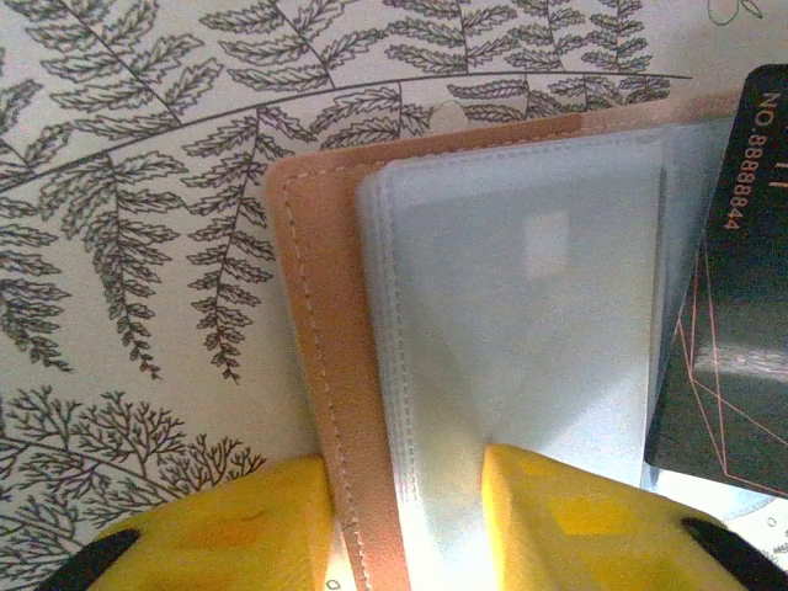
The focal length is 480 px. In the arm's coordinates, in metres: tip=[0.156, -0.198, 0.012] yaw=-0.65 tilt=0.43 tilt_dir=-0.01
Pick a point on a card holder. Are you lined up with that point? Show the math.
Card holder: at (521, 264)
Spot straight below the gripper: (407, 471)
Offset right in the image ≈ 0.019 m
Offset up in the image ≈ 0.041 m
Image right, in the arm's axes = (cos(yaw), sin(yaw)) = (cos(-0.65), sin(-0.65)) = (0.796, -0.605)
Image up, in the arm's axes = (-sin(yaw), cos(yaw)) = (0.605, 0.796)
Move = offset right × image right + offset up × image up = 0.019 × (0.796, -0.605) + 0.041 × (0.605, 0.796) = (0.040, 0.021) m
New position = tip + move = (0.156, -0.198) + (0.040, 0.021) = (0.196, -0.177) m
Length of the move = √(0.040² + 0.021²) = 0.045 m
Lined up (within 0.02 m)? 0.045 ≥ 0.02, so no
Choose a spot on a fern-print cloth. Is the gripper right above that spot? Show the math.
Fern-print cloth: at (152, 388)
Spot straight below the gripper: (407, 471)
Offset right in the image ≈ -0.043 m
Offset up in the image ≈ 0.022 m
Image right, in the arm's axes = (cos(yaw), sin(yaw)) = (cos(-0.65), sin(-0.65)) = (0.796, -0.605)
Image up, in the arm's axes = (-sin(yaw), cos(yaw)) = (0.605, 0.796)
Move = offset right × image right + offset up × image up = -0.043 × (0.796, -0.605) + 0.022 × (0.605, 0.796) = (-0.021, 0.044) m
New position = tip + move = (0.156, -0.198) + (-0.021, 0.044) = (0.135, -0.154) m
Length of the move = √((-0.021)² + 0.044²) = 0.049 m
Lined up (within 0.02 m)? 0.049 ≥ 0.02, so no
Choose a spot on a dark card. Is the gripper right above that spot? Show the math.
Dark card: at (720, 418)
Spot straight below the gripper: (407, 471)
Offset right in the image ≈ 0.063 m
Offset up in the image ≈ 0.008 m
Image right, in the arm's axes = (cos(yaw), sin(yaw)) = (cos(-0.65), sin(-0.65)) = (0.796, -0.605)
Image up, in the arm's axes = (-sin(yaw), cos(yaw)) = (0.605, 0.796)
Move = offset right × image right + offset up × image up = 0.063 × (0.796, -0.605) + 0.008 × (0.605, 0.796) = (0.055, -0.032) m
New position = tip + move = (0.156, -0.198) + (0.055, -0.032) = (0.211, -0.230) m
Length of the move = √(0.055² + (-0.032)²) = 0.064 m
Lined up (within 0.02 m)? 0.064 ≥ 0.02, so no
